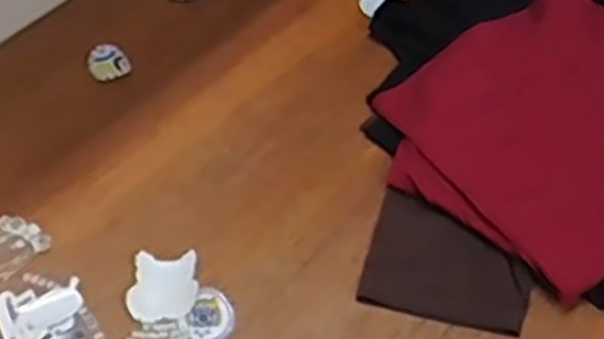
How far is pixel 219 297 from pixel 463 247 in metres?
0.263

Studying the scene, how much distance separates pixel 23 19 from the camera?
3.794ft

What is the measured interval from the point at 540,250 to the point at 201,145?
0.403 meters

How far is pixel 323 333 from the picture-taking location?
0.900m

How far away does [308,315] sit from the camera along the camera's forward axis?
91.1 cm

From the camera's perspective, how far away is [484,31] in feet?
3.578

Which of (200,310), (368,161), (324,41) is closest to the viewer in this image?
(200,310)

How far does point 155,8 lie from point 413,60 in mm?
347

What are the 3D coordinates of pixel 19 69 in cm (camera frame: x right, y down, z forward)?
(-34.7, -12.5, 111.6)

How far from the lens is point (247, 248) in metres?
0.952

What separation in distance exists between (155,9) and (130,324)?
451 millimetres

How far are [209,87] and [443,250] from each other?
0.356 m

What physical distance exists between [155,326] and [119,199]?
16.2 cm

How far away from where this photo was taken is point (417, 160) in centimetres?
99.1

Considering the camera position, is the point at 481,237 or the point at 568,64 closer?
the point at 481,237

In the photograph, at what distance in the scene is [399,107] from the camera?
3.403 feet

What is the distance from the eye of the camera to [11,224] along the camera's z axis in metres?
0.960

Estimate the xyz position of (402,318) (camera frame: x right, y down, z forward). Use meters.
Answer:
(0.104, 0.153, 0.913)

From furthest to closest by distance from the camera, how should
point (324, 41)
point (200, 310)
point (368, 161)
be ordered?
point (324, 41) → point (368, 161) → point (200, 310)

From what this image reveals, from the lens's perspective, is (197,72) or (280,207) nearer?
(280,207)

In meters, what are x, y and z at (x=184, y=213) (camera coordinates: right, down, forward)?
(-0.126, 0.047, 0.978)

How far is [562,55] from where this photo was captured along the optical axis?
3.481 ft

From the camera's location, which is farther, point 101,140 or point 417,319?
point 101,140
